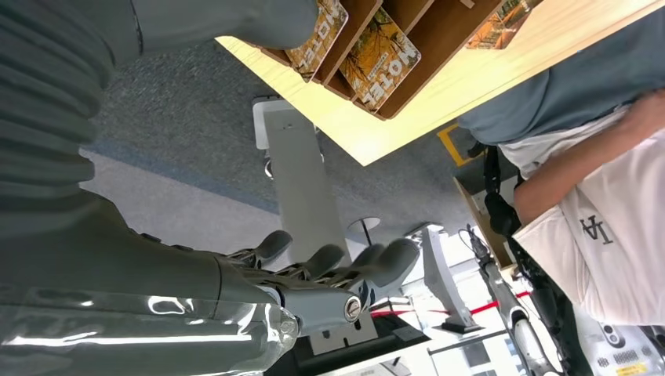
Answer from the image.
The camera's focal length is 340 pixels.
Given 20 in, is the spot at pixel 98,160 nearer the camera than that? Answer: Nope.
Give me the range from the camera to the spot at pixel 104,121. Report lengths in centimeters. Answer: Approximately 118.0 cm.
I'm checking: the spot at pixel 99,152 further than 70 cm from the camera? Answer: Yep.
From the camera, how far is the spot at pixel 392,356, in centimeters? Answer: Approximately 96.0 cm.
